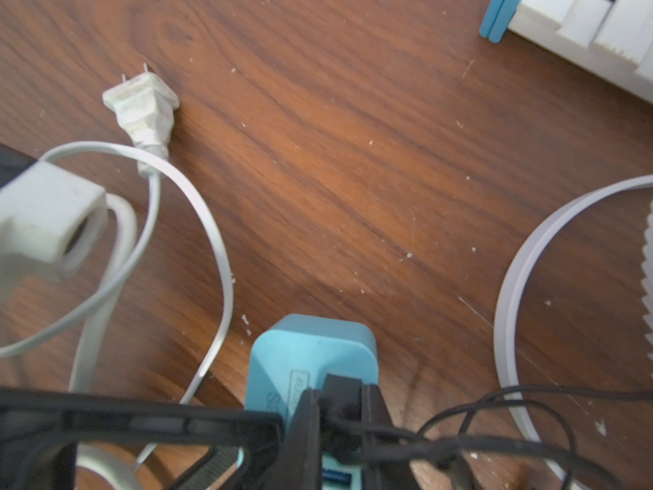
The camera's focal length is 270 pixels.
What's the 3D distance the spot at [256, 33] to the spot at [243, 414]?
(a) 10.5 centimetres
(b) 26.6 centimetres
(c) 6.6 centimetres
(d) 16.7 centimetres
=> d
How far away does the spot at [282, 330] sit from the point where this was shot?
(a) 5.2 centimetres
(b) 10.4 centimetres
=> b
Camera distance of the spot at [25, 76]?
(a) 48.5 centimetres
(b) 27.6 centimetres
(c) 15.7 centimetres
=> c
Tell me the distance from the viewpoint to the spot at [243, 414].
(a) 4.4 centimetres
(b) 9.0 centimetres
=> b
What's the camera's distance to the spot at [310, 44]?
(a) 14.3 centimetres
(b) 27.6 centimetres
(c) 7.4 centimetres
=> a
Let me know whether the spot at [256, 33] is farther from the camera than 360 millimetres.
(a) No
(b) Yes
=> a
